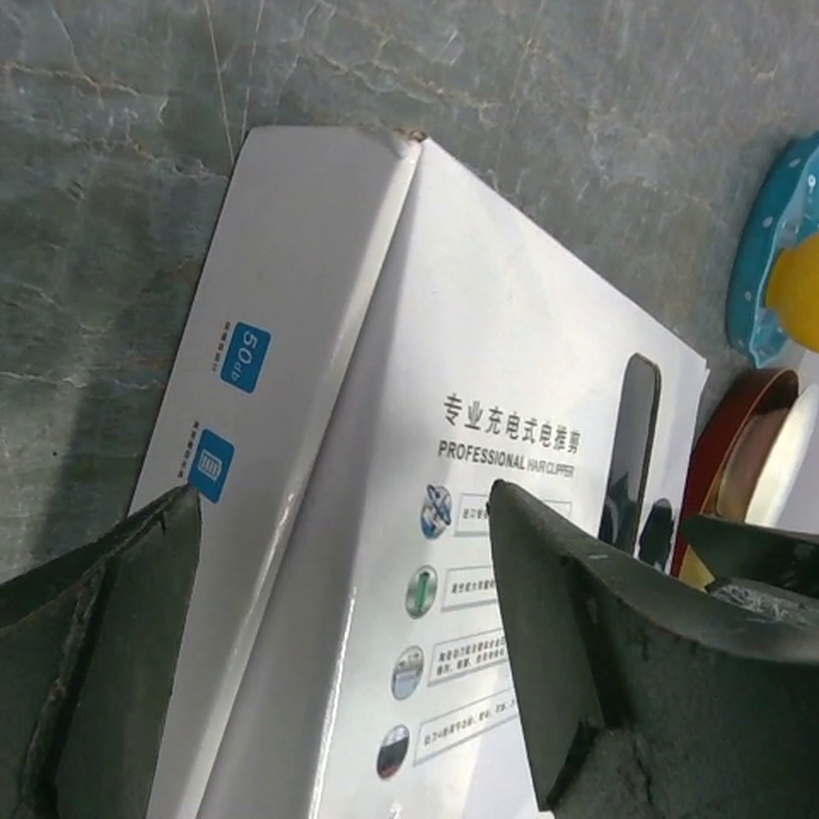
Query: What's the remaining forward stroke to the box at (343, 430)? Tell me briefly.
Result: The along-axis distance from the fingertips to the box at (343, 430) works out to 0.8 cm.
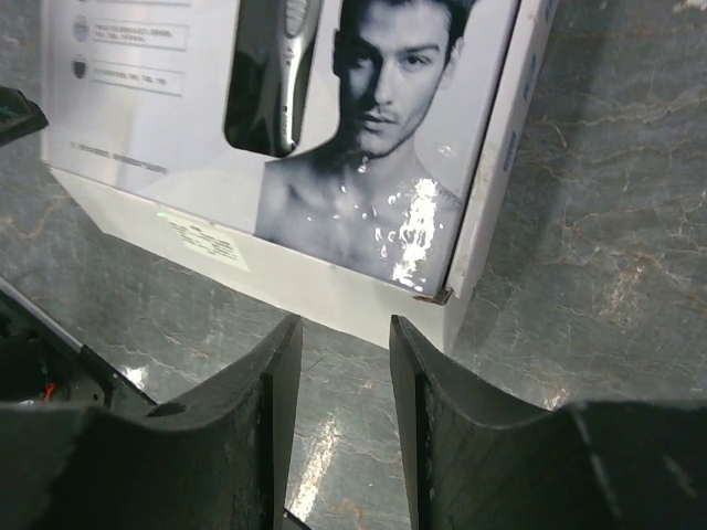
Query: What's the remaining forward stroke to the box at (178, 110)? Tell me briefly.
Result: The along-axis distance from the fingertips to the box at (178, 110) works out to 11.7 cm.
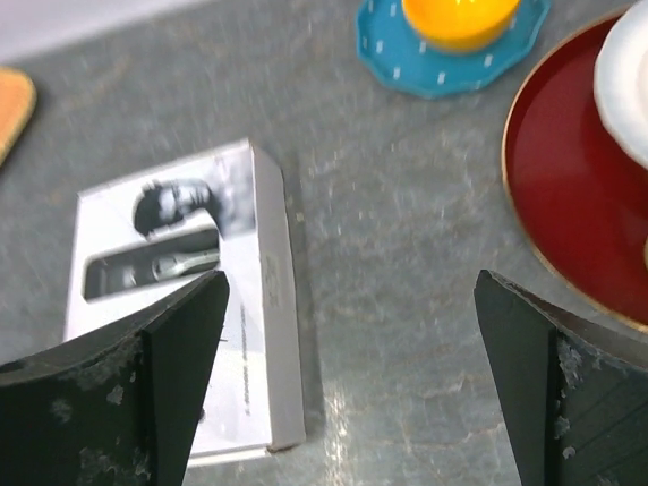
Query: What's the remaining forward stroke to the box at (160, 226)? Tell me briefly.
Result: The along-axis distance from the fingertips to the box at (160, 226) works out to 19.0 cm.
